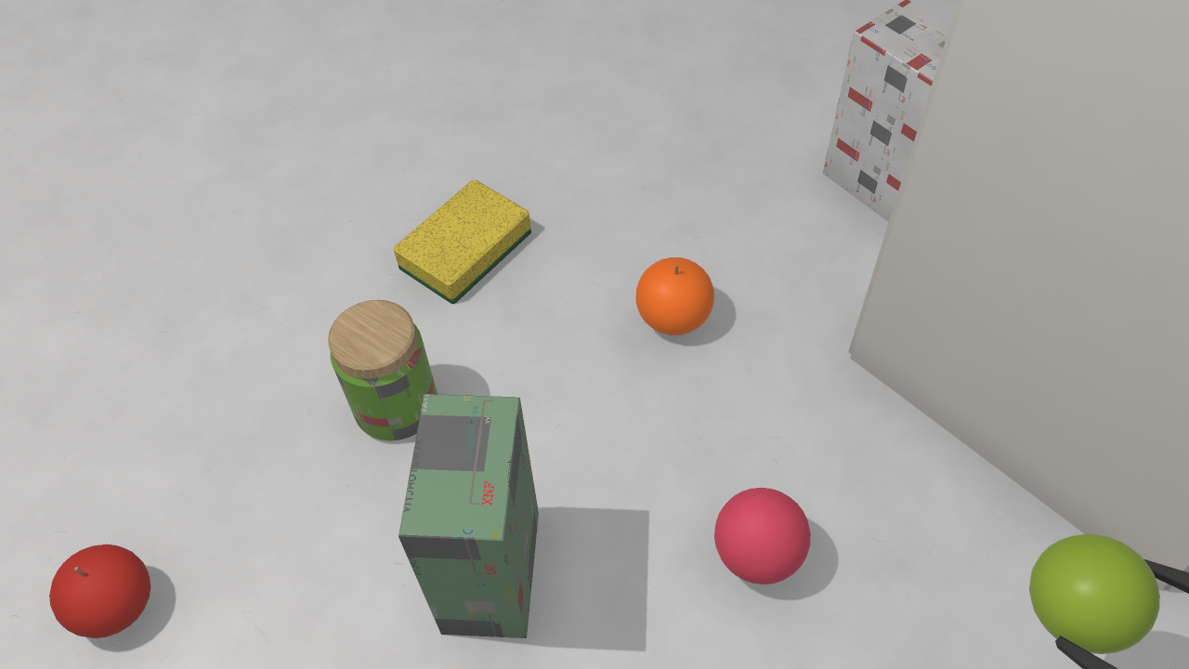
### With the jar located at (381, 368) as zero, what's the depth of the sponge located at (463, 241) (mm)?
163 millimeters.

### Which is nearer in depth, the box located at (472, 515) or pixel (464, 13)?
The box located at (472, 515).

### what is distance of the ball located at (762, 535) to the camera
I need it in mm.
682 millimeters.

